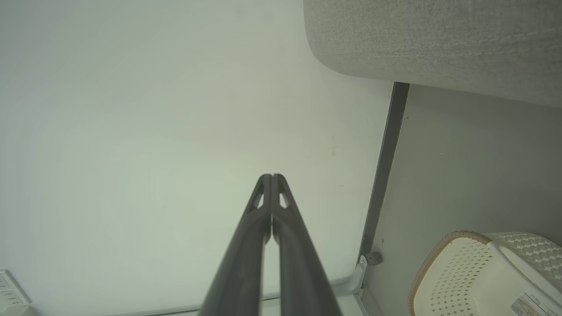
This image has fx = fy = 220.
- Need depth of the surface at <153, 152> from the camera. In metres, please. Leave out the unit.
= 0.551
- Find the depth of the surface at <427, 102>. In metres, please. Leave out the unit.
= 0.543
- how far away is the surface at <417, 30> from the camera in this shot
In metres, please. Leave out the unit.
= 0.160
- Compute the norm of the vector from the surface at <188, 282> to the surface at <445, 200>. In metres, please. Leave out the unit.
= 0.870
